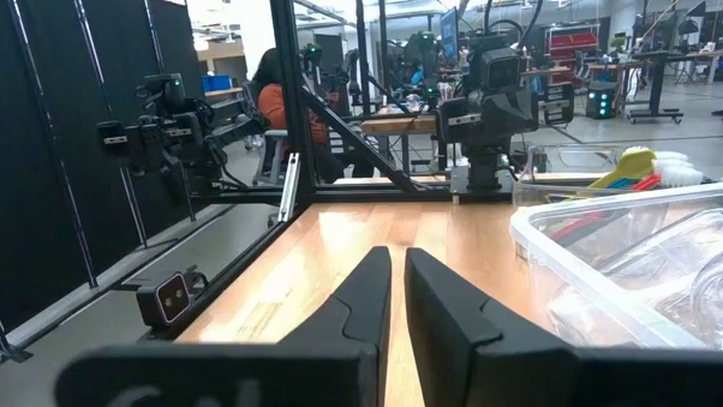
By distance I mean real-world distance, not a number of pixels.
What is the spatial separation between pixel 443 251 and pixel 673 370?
1.820 feet

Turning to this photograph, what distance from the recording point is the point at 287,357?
3.4cm

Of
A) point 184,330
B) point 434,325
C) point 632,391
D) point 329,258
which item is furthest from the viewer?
point 329,258

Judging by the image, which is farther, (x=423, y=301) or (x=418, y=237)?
(x=418, y=237)

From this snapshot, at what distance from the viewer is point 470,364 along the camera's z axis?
62mm

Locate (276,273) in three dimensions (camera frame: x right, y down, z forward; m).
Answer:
(-0.122, 0.100, 0.559)

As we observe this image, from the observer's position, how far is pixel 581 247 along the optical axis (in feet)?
0.891

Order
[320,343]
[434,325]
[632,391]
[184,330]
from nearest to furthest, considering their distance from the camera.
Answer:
[632,391] < [320,343] < [434,325] < [184,330]

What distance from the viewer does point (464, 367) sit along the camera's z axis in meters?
0.065

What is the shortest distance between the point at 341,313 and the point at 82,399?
40 mm

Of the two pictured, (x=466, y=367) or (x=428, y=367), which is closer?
(x=466, y=367)

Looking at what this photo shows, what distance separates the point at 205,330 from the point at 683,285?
43.3 cm

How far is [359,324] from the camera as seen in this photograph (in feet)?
0.212

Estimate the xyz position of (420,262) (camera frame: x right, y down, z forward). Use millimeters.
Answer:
(15, 14, 96)

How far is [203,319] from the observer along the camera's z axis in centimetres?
45.4

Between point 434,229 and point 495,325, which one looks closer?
point 495,325

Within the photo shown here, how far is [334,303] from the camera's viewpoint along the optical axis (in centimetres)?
7.2

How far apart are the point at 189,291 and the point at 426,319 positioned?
0.447m

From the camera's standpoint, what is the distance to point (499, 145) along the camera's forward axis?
0.705 metres

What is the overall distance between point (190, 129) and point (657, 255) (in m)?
0.870

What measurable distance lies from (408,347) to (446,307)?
329mm

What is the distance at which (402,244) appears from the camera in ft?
2.031

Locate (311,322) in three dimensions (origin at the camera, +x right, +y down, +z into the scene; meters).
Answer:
(-0.008, 0.020, 0.065)
